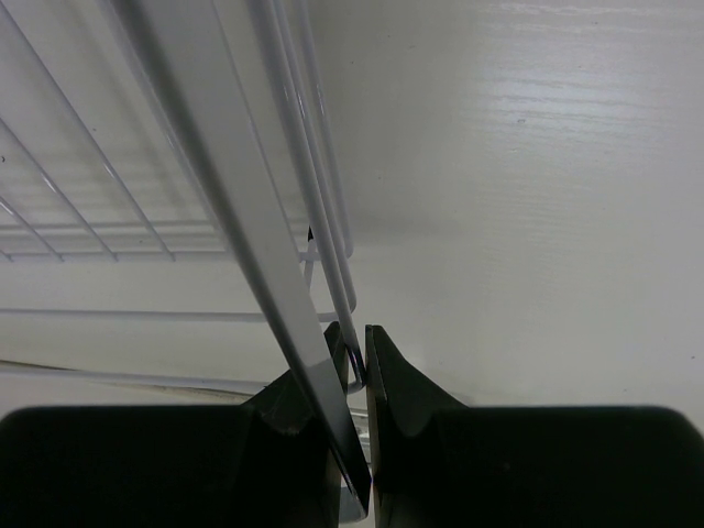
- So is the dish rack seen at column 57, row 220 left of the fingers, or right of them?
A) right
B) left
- B) left
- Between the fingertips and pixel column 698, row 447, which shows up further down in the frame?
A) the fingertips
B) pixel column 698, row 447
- B) pixel column 698, row 447
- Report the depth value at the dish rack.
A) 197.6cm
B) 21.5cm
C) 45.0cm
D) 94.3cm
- B) 21.5cm
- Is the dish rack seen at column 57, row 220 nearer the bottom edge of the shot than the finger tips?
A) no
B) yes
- A) no
